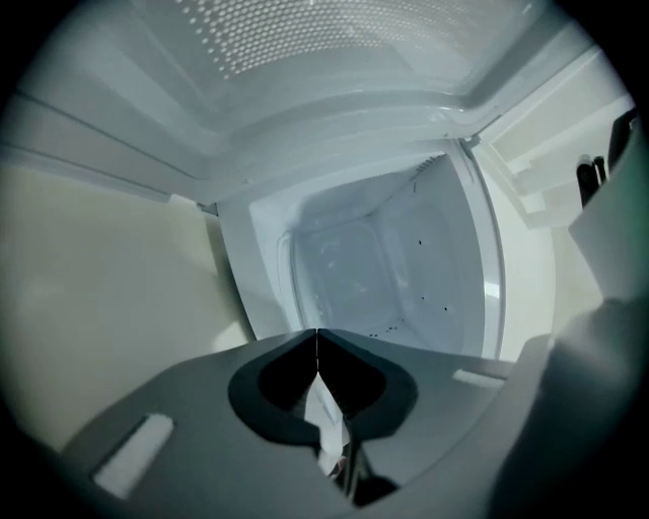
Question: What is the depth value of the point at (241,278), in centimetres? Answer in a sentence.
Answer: From the viewpoint of this photo, the point at (241,278) is 10.8 centimetres away.

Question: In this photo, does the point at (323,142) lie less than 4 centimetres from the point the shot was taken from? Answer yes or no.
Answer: No.

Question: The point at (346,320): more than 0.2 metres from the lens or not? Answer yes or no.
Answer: Yes.

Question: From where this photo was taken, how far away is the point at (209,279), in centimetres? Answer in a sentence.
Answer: The point at (209,279) has a depth from the camera of 10.5 centimetres.

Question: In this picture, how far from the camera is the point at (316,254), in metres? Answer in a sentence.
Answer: The camera sees the point at (316,254) at a depth of 0.349 metres.

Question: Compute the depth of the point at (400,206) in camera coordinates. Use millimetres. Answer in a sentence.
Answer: The point at (400,206) sits 214 millimetres from the camera.

